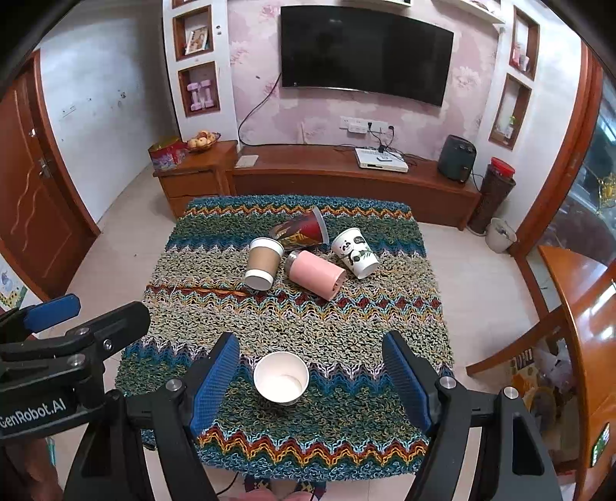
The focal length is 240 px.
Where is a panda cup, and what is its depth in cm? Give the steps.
Location: (355, 253)
Opposite edges: (342, 262), (368, 245)
Size in the image = sqrt((368 - 342)^2 + (262 - 245)^2) = 31 px
Actual size ≈ 6.0 cm
Depth = focal length * actual size / size in the image = 240 * 6.0 / 31 = 46.5 cm
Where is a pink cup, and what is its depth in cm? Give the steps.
Location: (317, 274)
Opposite edges: (305, 289), (321, 257)
Size in the image = sqrt((321 - 305)^2 + (289 - 257)^2) = 36 px
Actual size ≈ 6.4 cm
Depth = focal length * actual size / size in the image = 240 * 6.4 / 36 = 42.7 cm
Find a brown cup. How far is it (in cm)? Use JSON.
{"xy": [263, 263], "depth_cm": 42.4}
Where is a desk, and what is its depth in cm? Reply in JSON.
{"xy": [270, 459], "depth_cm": 27.5}
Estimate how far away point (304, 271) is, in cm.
42.3
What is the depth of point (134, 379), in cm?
33.1
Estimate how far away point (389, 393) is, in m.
0.340
